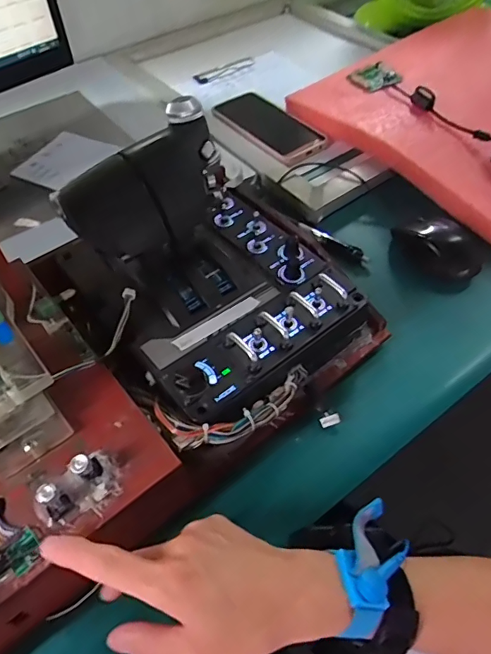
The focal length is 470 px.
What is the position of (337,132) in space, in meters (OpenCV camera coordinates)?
(0.120, -0.253, 0.613)

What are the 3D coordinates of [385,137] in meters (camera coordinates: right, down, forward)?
(0.172, -0.233, 0.579)

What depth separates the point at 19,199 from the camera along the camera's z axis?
562 mm

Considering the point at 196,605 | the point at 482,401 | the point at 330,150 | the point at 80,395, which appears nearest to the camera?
the point at 196,605

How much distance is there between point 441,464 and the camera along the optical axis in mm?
1245

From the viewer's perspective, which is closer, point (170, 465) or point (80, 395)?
point (170, 465)

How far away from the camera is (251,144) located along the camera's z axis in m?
0.617

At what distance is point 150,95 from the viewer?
2.383 feet

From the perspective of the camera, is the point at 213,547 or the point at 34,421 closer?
the point at 213,547

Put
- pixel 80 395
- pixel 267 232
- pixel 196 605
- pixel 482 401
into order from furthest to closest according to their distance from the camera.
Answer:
pixel 482 401
pixel 267 232
pixel 80 395
pixel 196 605

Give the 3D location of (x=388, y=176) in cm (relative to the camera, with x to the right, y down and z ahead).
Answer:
(16.9, -17.8, 55.7)

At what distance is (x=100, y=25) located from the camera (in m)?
0.754

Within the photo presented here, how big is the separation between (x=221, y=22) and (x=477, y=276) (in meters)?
0.662

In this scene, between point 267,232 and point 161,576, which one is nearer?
point 161,576

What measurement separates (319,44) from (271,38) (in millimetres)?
84

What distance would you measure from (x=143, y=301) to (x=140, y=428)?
0.115 m

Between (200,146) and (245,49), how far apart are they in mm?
533

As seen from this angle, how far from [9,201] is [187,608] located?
0.504 metres

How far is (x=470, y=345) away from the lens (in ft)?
1.549

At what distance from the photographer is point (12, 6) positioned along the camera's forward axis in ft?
1.791

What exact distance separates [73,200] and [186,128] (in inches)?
4.58

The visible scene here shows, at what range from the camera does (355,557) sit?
271mm

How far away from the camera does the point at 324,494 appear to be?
0.397 m
